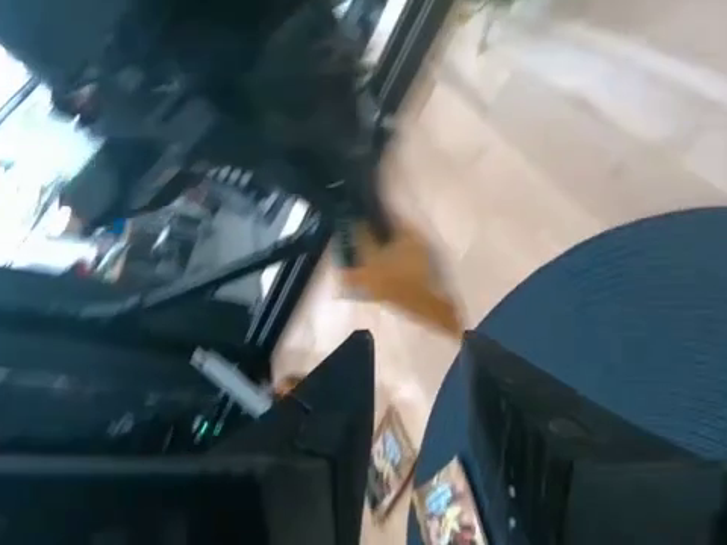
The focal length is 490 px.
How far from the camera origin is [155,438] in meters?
0.852

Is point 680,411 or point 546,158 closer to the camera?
point 680,411

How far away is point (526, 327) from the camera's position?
31.7 cm

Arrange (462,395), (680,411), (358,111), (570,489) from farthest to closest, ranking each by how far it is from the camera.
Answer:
(462,395), (680,411), (358,111), (570,489)

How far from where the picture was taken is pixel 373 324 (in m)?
0.502

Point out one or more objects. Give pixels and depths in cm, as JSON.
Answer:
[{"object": "bench", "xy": [608, 137], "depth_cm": 29.4}, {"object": "round dark mat", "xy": [685, 333], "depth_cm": 22.8}]

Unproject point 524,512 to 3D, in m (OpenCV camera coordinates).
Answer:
(0.025, 0.037, 0.074)

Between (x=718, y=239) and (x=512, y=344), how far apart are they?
137 millimetres

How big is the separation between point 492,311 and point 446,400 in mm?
79

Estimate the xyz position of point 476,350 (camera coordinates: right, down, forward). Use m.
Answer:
(0.022, 0.015, 0.095)

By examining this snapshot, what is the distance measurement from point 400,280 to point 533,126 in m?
0.237

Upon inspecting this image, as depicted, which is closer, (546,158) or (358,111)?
(358,111)

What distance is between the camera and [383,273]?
17.6cm

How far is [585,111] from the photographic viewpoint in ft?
1.034

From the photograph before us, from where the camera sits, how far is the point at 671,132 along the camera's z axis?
0.258 meters

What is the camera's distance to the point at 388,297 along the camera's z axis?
0.175 meters

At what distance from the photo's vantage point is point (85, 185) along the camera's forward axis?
0.643 ft

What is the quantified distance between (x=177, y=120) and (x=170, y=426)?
81.2cm
